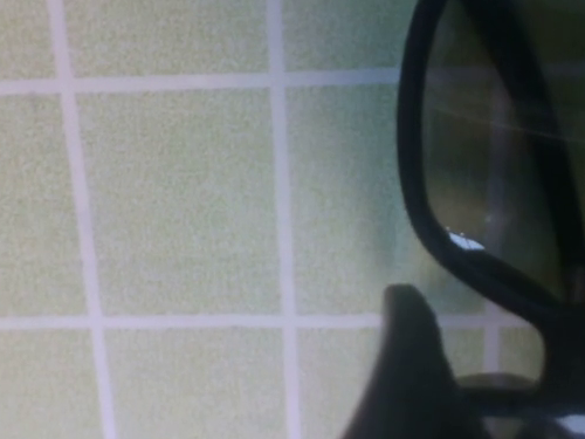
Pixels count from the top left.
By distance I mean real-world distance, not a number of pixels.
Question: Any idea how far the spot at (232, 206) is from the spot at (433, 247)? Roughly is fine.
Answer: Approximately 40 mm.

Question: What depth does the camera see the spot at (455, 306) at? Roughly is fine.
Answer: The camera is 143 mm from the spot at (455, 306).

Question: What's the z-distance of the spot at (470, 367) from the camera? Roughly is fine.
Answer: About 146 mm.

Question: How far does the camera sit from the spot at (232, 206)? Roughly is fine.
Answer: I'd estimate 139 mm.

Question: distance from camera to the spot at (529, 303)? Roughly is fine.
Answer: It's roughly 134 mm from the lens.

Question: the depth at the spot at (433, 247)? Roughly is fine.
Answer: Depth: 135 mm.

